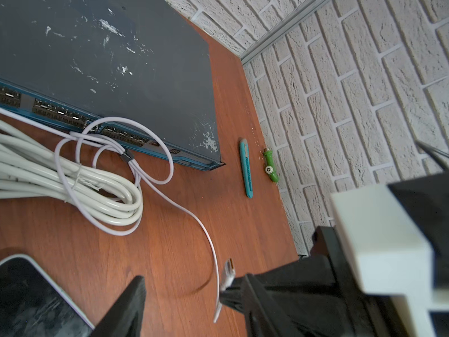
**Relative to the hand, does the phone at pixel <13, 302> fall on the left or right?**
left

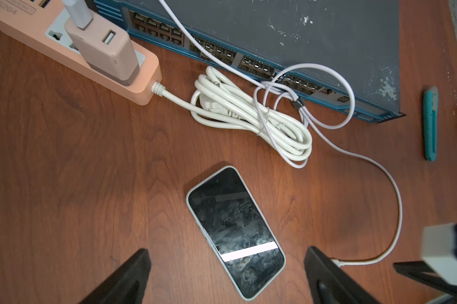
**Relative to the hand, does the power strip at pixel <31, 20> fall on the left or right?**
left

